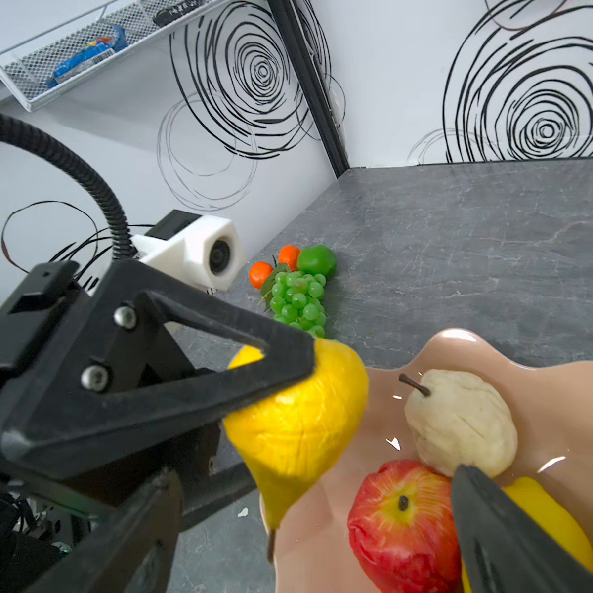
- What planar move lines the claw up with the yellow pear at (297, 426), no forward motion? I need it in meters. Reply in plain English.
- 0.004 metres left and 0.005 metres up in the end effector's frame.
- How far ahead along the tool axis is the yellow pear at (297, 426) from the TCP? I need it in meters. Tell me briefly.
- 0.015 metres or so.
